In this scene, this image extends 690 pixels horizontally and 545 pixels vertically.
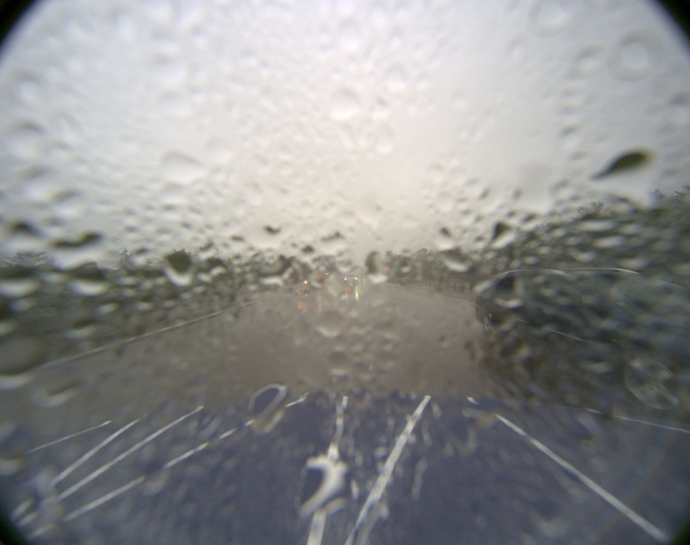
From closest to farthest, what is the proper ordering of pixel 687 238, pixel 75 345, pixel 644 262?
pixel 75 345 < pixel 687 238 < pixel 644 262

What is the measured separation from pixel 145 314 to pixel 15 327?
416 cm

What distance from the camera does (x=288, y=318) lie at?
9.23 metres

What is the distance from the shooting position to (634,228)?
25.6 meters

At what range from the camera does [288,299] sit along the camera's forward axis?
16.0 meters

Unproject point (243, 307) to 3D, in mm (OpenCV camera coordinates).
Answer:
(-5494, 1746, 12973)

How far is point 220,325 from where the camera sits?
27.4 feet

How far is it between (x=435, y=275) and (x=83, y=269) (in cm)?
2748

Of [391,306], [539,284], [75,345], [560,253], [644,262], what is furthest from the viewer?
[560,253]

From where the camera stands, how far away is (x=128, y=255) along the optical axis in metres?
72.6

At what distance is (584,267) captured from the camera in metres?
28.8

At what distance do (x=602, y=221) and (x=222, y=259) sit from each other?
49.4 metres

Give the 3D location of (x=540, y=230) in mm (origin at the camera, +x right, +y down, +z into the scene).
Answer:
(29504, -6723, 36806)

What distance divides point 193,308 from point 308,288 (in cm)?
1280

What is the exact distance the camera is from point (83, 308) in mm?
8795

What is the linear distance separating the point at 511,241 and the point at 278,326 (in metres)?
48.9

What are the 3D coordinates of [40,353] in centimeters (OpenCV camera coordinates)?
(-766, 195, 606)

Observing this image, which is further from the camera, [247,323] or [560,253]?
[560,253]

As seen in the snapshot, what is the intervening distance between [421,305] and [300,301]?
24.1ft

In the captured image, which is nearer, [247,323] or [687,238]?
[247,323]

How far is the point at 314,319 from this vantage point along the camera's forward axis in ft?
27.8

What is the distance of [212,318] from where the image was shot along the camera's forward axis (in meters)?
10.0

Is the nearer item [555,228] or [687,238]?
[687,238]
